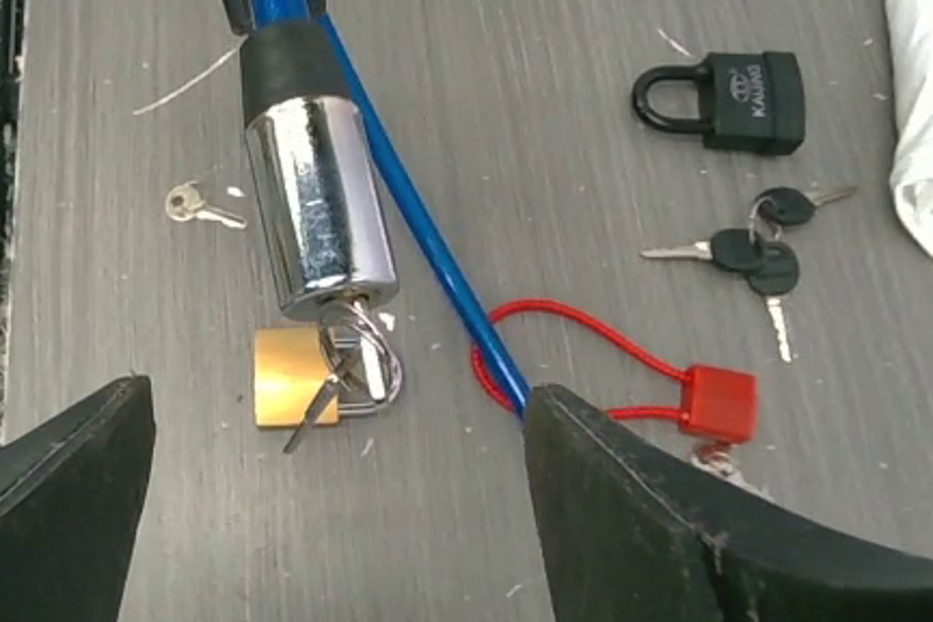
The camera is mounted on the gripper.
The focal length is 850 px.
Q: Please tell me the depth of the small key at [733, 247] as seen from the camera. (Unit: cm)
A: 44.3 centimeters
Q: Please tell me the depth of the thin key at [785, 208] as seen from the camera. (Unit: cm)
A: 45.2 centimeters
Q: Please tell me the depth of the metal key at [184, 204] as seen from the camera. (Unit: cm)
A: 44.8 centimeters
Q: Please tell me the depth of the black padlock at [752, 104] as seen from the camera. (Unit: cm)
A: 45.4 centimeters
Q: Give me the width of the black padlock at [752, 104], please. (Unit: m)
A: 0.052 meters
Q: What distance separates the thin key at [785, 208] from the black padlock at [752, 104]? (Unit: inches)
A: 2.3 inches
